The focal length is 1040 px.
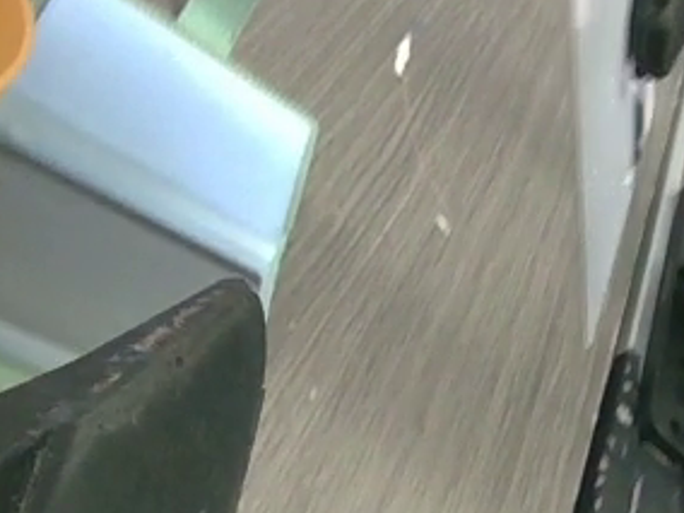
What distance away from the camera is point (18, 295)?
0.930ft

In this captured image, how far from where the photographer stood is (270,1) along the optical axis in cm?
42.7

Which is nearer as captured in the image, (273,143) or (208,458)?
(208,458)

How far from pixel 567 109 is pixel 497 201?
11.1 centimetres

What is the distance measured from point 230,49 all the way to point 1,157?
0.112 meters

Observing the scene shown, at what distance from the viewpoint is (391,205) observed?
15.99 inches

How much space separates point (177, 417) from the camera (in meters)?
0.121

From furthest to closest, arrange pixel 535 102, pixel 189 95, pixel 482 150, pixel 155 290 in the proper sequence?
pixel 535 102
pixel 482 150
pixel 189 95
pixel 155 290

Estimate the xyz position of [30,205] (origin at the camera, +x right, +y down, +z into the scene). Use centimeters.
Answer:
(-8.1, -1.4, 30.0)

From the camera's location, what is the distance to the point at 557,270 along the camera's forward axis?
0.453 meters

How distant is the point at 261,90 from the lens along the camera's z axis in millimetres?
391

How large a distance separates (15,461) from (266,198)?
264mm

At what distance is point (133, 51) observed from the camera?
352mm

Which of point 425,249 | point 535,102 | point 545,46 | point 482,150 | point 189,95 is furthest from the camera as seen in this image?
point 545,46

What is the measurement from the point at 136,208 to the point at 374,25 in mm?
183

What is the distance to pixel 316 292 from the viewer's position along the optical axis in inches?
14.18

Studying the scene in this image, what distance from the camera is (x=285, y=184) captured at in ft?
1.190

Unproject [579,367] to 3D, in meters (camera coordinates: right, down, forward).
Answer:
(0.098, 0.046, 0.425)

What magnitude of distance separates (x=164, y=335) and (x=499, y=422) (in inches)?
10.60

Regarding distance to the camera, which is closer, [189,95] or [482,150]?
[189,95]

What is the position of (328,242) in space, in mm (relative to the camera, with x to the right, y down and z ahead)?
(-3, -5, 375)

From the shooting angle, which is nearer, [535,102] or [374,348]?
[374,348]

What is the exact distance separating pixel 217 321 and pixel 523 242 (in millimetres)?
326
